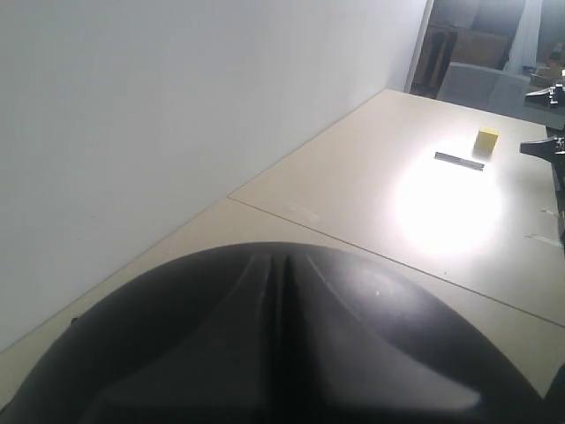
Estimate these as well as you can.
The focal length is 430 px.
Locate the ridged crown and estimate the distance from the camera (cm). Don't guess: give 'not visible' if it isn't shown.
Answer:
not visible
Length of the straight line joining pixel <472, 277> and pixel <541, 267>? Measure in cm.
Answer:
12.0
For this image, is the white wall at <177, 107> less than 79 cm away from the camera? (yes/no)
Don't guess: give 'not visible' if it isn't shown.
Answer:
Yes.
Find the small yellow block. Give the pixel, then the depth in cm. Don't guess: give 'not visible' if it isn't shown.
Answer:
<486, 137>, 106.0 cm
